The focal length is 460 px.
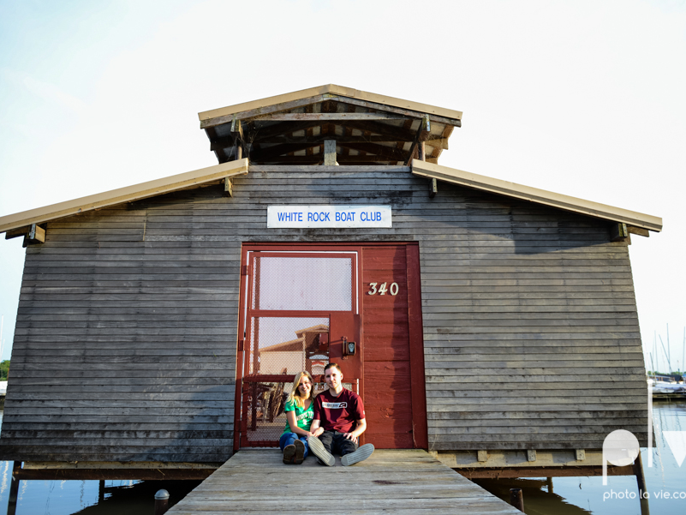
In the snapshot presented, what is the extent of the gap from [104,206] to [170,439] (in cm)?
335

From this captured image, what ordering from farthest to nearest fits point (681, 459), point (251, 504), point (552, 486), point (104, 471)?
point (681, 459) → point (552, 486) → point (104, 471) → point (251, 504)

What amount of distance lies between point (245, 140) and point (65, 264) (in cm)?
329

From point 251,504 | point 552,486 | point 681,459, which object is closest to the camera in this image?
point 251,504

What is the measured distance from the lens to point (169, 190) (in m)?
6.45

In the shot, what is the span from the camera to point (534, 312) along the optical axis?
6693mm

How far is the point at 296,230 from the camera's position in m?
6.72

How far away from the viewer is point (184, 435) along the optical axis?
19.9 ft

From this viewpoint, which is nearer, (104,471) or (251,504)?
(251,504)

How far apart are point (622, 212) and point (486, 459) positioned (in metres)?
3.90

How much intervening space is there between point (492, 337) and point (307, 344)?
8.52ft

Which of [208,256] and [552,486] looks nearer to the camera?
[208,256]

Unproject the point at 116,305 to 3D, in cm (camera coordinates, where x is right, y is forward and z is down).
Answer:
(-317, 641, 67)

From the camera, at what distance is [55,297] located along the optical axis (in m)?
6.39

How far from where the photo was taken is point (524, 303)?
264 inches

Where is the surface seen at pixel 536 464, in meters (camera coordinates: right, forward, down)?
(2.60, 6.31, 2.77)

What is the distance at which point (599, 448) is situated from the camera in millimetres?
6372

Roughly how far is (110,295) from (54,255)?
40.2 inches

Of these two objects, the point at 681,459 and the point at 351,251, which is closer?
the point at 351,251

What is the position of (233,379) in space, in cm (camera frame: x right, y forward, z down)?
(-148, 620, 164)

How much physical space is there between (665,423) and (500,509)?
25661 mm

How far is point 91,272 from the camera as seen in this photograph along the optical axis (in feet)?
21.3

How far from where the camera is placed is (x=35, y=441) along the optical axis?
19.6 ft
